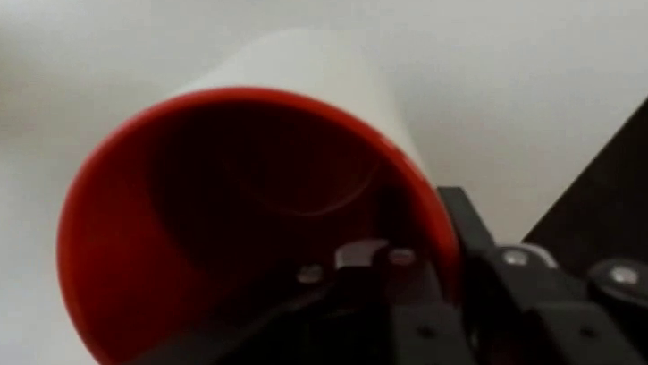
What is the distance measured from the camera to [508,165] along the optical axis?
284 mm

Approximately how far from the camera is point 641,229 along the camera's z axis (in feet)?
4.022

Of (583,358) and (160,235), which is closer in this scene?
(583,358)

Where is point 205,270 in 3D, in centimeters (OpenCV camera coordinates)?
(-3.7, 2.7, 20.2)

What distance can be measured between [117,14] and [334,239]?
139mm

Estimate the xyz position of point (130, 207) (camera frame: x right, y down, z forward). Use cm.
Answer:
(-5.1, 0.7, 17.2)

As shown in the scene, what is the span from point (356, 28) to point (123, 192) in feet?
0.454

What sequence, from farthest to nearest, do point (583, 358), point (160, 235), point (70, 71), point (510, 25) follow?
point (70, 71), point (510, 25), point (160, 235), point (583, 358)

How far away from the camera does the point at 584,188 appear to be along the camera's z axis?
3.956 feet

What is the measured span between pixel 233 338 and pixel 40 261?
0.263 m

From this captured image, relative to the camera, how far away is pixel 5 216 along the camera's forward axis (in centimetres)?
32.1

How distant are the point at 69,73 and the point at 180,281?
14.7 cm

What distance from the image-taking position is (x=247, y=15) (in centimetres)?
27.2

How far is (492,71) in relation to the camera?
270 mm

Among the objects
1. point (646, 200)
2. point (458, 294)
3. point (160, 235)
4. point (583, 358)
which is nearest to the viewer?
point (583, 358)

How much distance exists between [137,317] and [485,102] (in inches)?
6.74

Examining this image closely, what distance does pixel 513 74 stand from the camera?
26.9cm

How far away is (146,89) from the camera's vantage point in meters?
0.290

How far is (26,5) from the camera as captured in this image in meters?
0.281

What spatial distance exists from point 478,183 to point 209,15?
13.7 cm

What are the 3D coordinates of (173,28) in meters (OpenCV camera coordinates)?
(-0.065, -0.067, 0.278)

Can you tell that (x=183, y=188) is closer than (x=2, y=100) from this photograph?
Yes

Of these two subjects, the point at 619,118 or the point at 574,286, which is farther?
the point at 619,118
